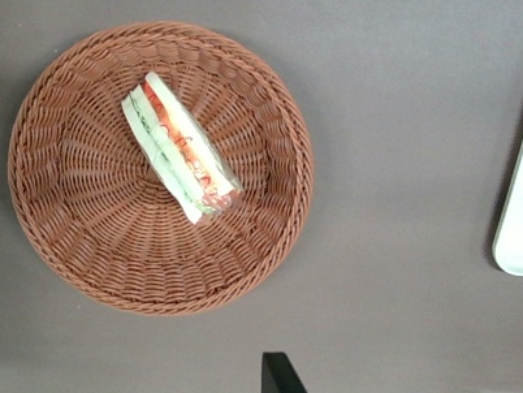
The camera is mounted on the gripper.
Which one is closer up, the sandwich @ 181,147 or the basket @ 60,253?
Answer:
the sandwich
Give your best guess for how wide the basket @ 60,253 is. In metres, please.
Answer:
approx. 0.290m
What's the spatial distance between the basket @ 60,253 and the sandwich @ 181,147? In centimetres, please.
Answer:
approx. 18.5cm
